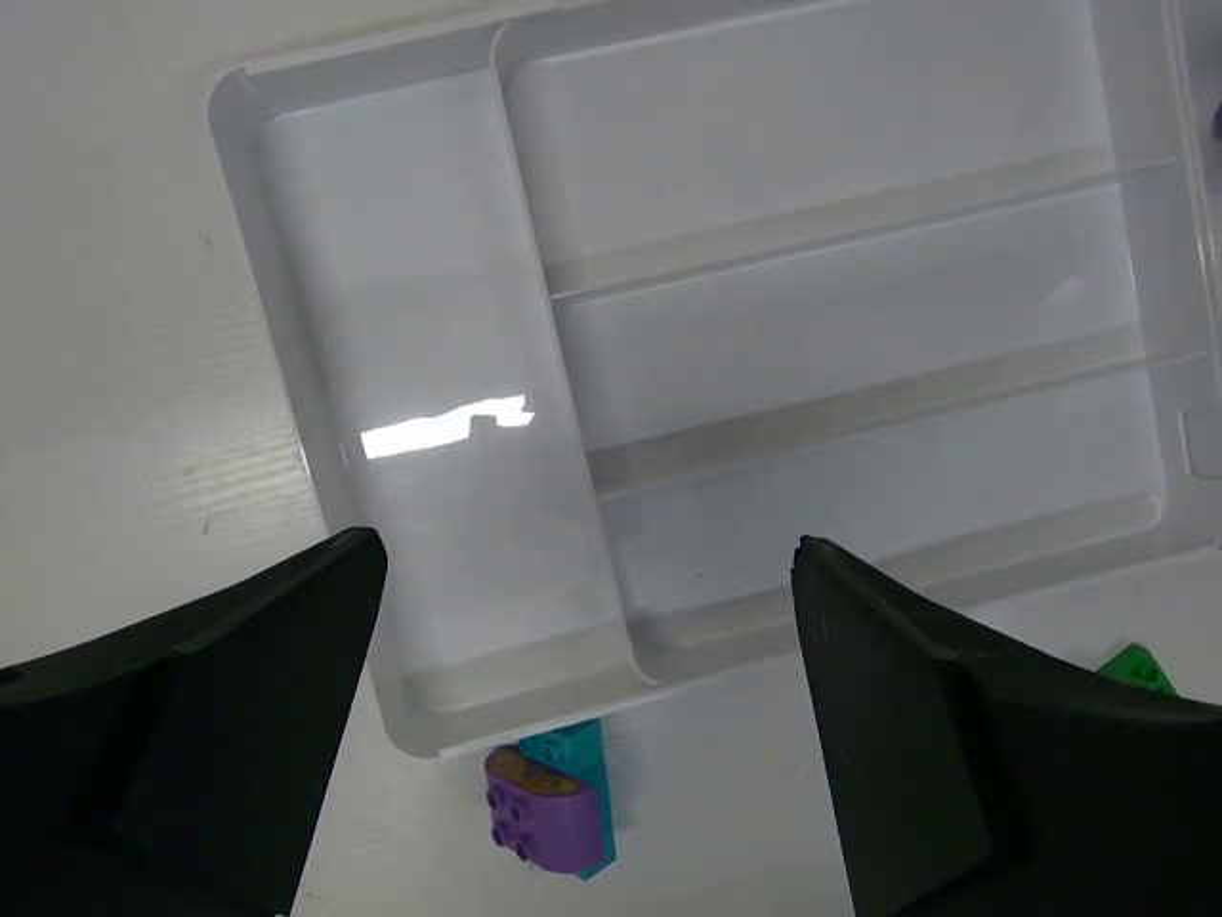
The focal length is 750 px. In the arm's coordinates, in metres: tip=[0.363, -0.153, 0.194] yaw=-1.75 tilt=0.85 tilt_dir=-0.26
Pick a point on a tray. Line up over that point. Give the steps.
Tray: pixel (655, 291)
Going straight down, the gripper lands at: (563, 488)
Offset right in the image ~ 0.040 m
Offset up in the image ~ 0.084 m
Image right, in the arm's axes = (cos(yaw), sin(yaw)) = (cos(-1.75), sin(-1.75)) = (-0.178, -0.984)
Image up, in the arm's axes = (-sin(yaw), cos(yaw)) = (0.984, -0.178)
Move = offset right * image right + offset up * image up = 0.040 * (-0.178, -0.984) + 0.084 * (0.984, -0.178) = (0.076, -0.054) m
Goal = tip + move = (0.363, -0.153) + (0.076, -0.054) = (0.439, -0.207) m
Distance to move = sqrt(0.076**2 + (-0.054)**2) = 0.093 m
Lined up before moving (within 0.02 m)? 0.093 >= 0.02, so no
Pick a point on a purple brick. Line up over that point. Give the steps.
Purple brick: pixel (545, 812)
Going straight down, the gripper lands at: (563, 488)
Offset right in the image ~ -0.008 m
Offset up in the image ~ -0.124 m
Image right, in the arm's axes = (cos(yaw), sin(yaw)) = (cos(-1.75), sin(-1.75)) = (-0.178, -0.984)
Image up, in the arm's axes = (-sin(yaw), cos(yaw)) = (0.984, -0.178)
Move = offset right * image right + offset up * image up = -0.008 * (-0.178, -0.984) + (-0.124) * (0.984, -0.178) = (-0.121, 0.030) m
Goal = tip + move = (0.363, -0.153) + (-0.121, 0.030) = (0.242, -0.123) m
Distance to move = sqrt((-0.121)**2 + 0.030**2) = 0.125 m
Lined up before moving (within 0.02 m)? 0.125 >= 0.02, so no
